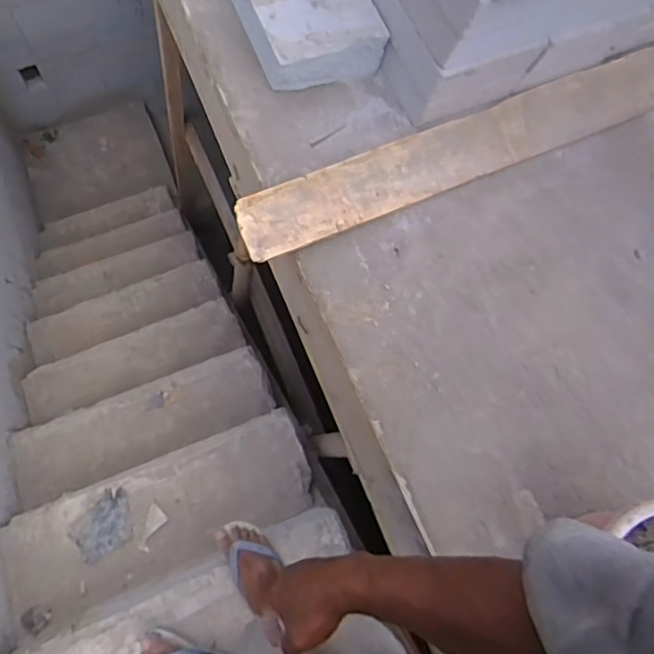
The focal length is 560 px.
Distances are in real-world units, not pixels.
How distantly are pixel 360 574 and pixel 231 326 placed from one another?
1635mm

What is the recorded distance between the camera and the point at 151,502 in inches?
57.78

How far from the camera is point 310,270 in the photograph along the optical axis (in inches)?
35.89

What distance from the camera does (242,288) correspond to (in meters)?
2.291

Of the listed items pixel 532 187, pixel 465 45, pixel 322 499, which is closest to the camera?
pixel 465 45

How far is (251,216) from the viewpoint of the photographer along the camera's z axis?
88.7cm

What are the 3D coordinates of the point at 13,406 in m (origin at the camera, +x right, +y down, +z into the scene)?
(-1.029, 0.249, 1.755)

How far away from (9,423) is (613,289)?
5.409 ft

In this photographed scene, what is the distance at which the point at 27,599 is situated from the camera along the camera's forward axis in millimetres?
1339

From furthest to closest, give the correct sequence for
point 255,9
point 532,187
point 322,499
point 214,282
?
point 214,282 → point 322,499 → point 532,187 → point 255,9

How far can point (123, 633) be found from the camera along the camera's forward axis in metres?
1.200

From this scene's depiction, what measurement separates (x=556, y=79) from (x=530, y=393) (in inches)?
22.77

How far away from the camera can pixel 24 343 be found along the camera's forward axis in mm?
2111

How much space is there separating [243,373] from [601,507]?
1136mm

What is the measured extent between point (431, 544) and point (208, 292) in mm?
1745

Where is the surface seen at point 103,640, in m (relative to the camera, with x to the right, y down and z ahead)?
(-0.464, 0.622, 1.189)

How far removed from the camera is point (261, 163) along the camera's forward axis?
3.065 ft

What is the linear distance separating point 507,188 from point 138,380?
4.829 feet

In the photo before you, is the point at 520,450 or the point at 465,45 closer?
the point at 465,45

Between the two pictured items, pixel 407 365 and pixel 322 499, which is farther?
pixel 322 499

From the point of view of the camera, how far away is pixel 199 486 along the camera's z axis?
1503 mm

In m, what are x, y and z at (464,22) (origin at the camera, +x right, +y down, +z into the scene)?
(0.189, -0.429, 0.752)

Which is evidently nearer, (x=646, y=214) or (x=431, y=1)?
(x=431, y=1)
